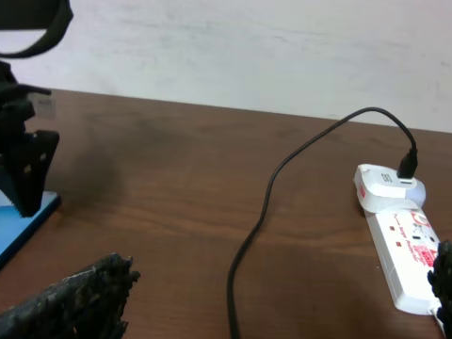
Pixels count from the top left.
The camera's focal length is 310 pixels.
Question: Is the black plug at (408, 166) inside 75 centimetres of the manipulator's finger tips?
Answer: yes

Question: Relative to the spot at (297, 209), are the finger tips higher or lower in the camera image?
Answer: lower

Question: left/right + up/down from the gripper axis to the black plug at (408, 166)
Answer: right 16.2 centimetres, down 8.0 centimetres

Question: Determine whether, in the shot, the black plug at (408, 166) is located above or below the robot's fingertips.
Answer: above

